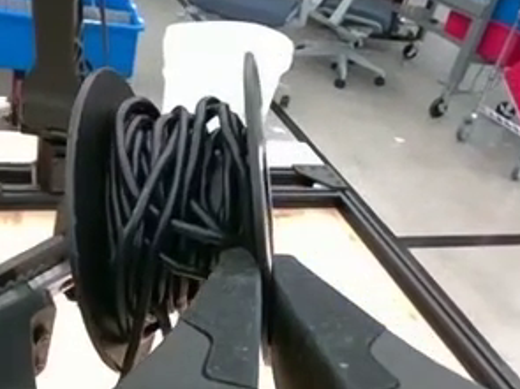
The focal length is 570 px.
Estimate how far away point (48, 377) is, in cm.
45.5
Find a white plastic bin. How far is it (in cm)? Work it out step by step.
Position in the image: (205, 44)
Edges: (164, 62), (284, 73)
Span in the image = sqrt((284 - 164)^2 + (73 - 62)^2) = 121 px
True span: about 38.8 cm
Distance from the camera = focal length * true span / span in the image = 570 * 38.8 / 121 = 182.8 cm
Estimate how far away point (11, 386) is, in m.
0.147
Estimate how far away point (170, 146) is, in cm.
12.2
